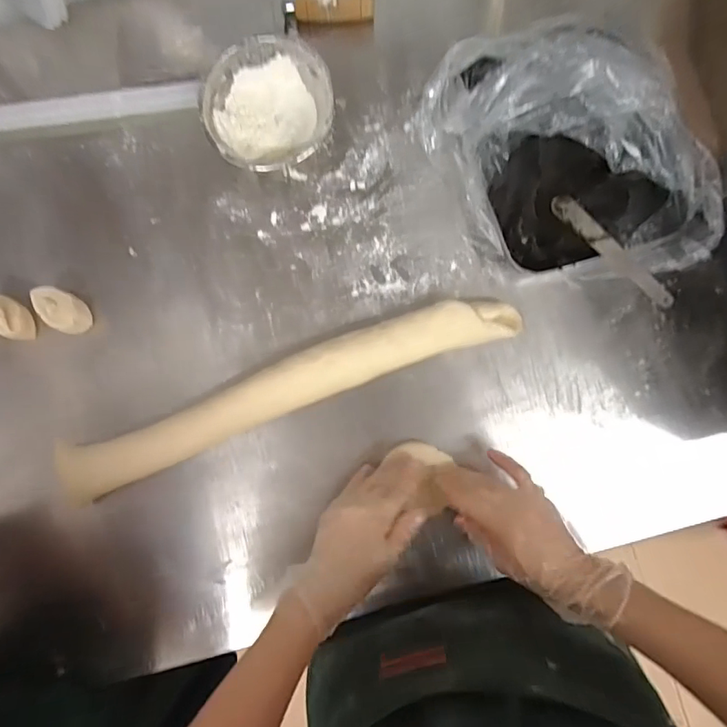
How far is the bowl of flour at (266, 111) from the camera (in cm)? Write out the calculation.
Endpoints: (266, 34), (266, 172)
True size ~ 15.8 cm
Size in the image = 172 - 34 = 138 px
Focal length ~ 480 px
Distance = focal length * true size / size in the image = 480 * 15.8 / 138 = 55.0 cm
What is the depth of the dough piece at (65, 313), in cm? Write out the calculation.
Endpoints: (29, 298), (93, 323)
True size ~ 8.0 cm
Size in the image = sqrt((93 - 29)**2 + (323 - 298)**2) = 69 px
Distance = focal length * true size / size in the image = 480 * 8.0 / 69 = 55.7 cm
